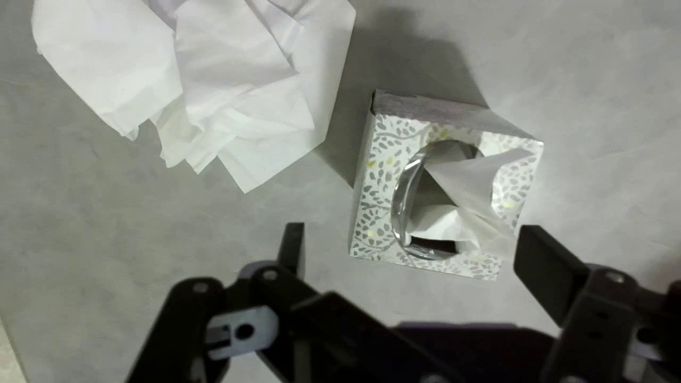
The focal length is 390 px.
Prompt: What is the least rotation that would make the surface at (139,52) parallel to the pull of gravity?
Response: ~69°

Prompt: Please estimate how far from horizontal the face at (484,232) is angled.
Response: ~59°

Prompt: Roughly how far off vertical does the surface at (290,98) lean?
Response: ~49°

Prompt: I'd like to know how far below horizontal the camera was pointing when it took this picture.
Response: ~67°

